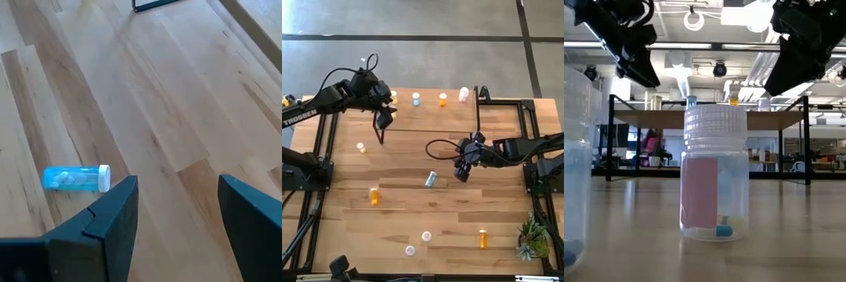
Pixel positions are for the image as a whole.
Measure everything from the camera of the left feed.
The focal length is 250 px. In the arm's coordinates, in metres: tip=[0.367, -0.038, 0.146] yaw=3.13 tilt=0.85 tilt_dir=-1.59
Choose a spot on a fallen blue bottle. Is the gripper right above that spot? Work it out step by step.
Fallen blue bottle: pixel (77, 178)
Spot straight below the gripper: (167, 235)
Offset right in the image: about -0.089 m
Offset up in the image: about 0.050 m
Image right, in the arm's axes = (cos(yaw), sin(yaw)) = (cos(3.13), sin(3.13)) = (-1.000, 0.012)
Image up, in the arm's axes = (-sin(yaw), cos(yaw)) = (-0.012, -1.000)
Move = offset right * image right + offset up * image up = -0.089 * (-1.000, 0.012) + 0.050 * (-0.012, -1.000) = (0.088, -0.051) m
Target = tip + move = (0.367, -0.038) + (0.088, -0.051) = (0.455, -0.089) m
Length of the move = sqrt(0.088^2 + (-0.051)^2) = 0.102 m
Lined up (within 0.02 m)? 0.102 >= 0.02, so no
